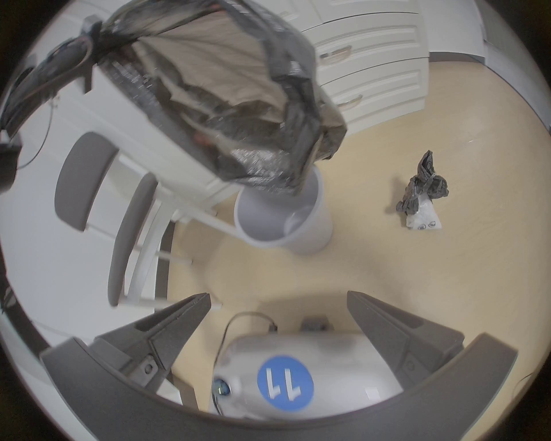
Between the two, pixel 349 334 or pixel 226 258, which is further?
pixel 226 258

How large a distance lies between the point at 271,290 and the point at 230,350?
0.900ft

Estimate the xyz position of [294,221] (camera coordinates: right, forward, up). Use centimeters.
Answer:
(7.2, 53.7, -0.2)

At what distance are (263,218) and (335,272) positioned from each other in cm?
27.2

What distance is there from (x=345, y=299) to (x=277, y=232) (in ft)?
0.983

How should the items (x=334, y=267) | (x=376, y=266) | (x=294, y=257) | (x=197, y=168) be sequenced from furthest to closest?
(x=197, y=168), (x=294, y=257), (x=334, y=267), (x=376, y=266)

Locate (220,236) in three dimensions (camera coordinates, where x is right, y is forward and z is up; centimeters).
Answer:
(-28.1, 74.3, -8.2)

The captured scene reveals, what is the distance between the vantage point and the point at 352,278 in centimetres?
38.4

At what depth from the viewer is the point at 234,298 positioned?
1.860ft

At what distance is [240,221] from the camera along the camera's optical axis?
36.4 cm

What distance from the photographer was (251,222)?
1.322 feet

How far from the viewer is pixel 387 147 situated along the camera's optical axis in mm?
450

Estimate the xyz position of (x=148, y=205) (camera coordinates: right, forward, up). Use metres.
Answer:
(-0.284, 0.270, 0.035)

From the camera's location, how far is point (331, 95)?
1.295ft

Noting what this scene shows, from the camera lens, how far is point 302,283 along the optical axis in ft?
1.499

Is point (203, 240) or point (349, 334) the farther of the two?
point (203, 240)

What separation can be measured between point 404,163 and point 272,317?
712mm

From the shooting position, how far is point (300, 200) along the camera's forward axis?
1.655 ft

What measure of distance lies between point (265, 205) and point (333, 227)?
232 millimetres

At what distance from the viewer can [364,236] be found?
40.9 centimetres

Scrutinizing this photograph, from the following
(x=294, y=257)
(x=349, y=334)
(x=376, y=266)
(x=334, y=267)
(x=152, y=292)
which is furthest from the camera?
(x=152, y=292)

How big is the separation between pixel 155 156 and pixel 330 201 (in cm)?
73.4

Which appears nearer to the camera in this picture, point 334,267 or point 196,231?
point 334,267
